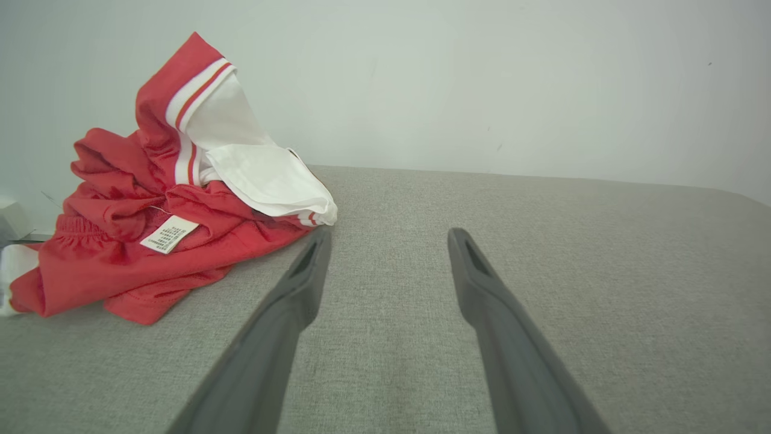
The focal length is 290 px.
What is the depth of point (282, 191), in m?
0.272
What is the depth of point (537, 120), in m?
0.579
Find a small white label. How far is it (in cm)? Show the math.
Location: (164, 239)
Edge pixels: (152, 249), (186, 220)
Apparent size = √((186 − 152)² + (249 − 220)²) = 45 px
True size ≈ 3.2 cm
Depth = focal length × true size ÷ apparent size = 290 × 3.2 ÷ 45 = 20.6 cm
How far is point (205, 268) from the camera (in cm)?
21.6
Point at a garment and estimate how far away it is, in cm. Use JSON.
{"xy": [151, 175], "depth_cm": 23.9}
